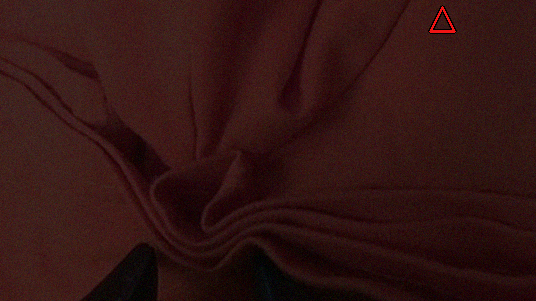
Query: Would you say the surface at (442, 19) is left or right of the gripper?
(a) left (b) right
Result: b
